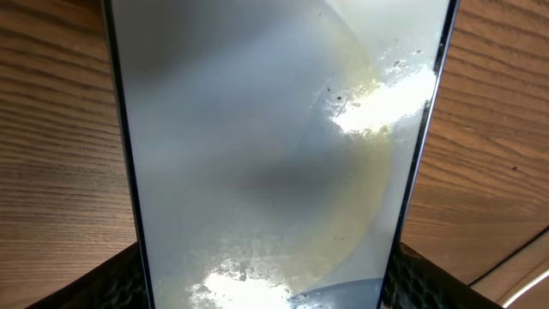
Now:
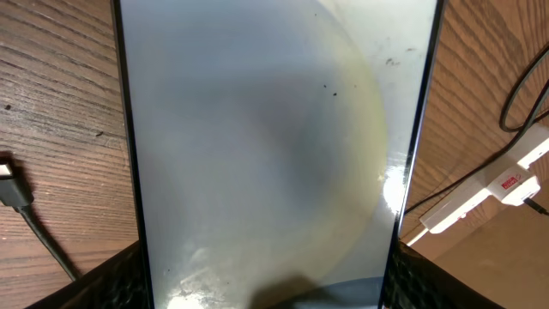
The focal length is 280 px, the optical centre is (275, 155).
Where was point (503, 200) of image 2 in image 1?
out of view
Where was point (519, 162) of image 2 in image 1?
out of view
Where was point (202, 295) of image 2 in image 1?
moved
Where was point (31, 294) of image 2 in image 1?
out of view
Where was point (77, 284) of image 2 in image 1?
on the gripper
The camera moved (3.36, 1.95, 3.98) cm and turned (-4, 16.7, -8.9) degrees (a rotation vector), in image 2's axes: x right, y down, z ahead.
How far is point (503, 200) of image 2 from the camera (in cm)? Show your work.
Match in image 1: out of view, so can't triangulate
Estimated depth ≈ 36.4 cm
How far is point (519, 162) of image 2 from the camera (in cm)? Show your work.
Match in image 1: out of view, so can't triangulate
Estimated depth ≈ 36.3 cm
